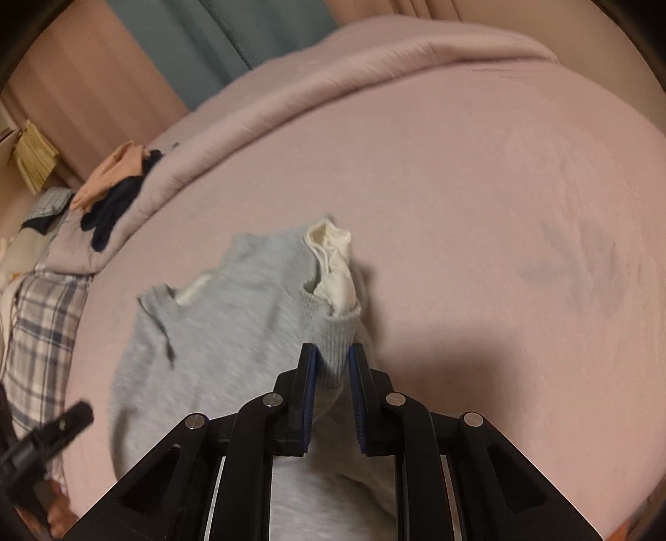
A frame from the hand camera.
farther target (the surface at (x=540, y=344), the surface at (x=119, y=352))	the surface at (x=119, y=352)
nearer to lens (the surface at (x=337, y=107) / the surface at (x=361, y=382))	the surface at (x=361, y=382)
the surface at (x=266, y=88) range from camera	50.9 centimeters
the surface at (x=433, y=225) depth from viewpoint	19.0 centimeters
